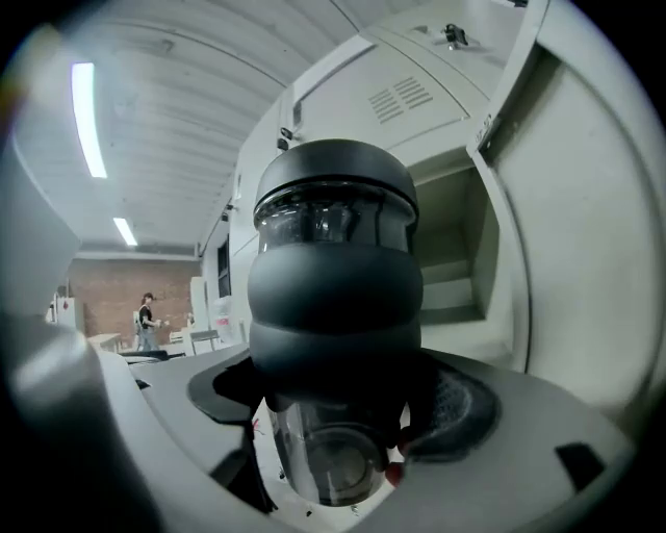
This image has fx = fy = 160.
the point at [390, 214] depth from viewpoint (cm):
7.7
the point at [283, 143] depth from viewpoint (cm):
21.6
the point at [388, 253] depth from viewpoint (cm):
6.7
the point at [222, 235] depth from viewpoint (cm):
301.1
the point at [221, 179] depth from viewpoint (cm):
186.2
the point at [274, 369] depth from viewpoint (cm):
6.8
